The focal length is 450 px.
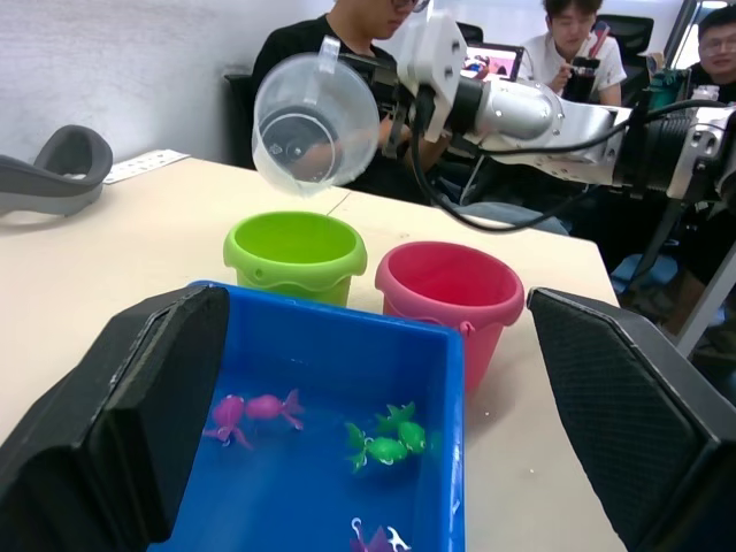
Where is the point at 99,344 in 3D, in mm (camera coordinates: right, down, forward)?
(-39, 10, 67)

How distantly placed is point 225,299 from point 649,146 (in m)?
0.364

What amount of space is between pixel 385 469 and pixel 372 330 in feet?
0.296

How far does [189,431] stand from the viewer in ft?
0.247

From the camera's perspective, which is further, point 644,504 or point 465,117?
point 465,117

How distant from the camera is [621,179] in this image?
1.195 feet

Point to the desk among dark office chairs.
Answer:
[626,33]

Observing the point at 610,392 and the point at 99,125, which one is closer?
the point at 610,392

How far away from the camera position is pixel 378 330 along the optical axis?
31.5cm

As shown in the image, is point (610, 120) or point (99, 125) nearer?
point (610, 120)

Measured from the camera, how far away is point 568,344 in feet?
0.280

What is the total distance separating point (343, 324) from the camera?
0.320 meters

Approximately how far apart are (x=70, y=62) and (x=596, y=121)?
768 millimetres

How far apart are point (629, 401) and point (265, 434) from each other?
0.875 feet

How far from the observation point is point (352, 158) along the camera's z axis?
36.1cm

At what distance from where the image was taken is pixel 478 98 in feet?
1.195

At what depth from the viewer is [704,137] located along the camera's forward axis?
321 mm

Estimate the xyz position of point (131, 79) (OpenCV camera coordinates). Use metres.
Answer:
(-0.423, -0.356, 0.813)
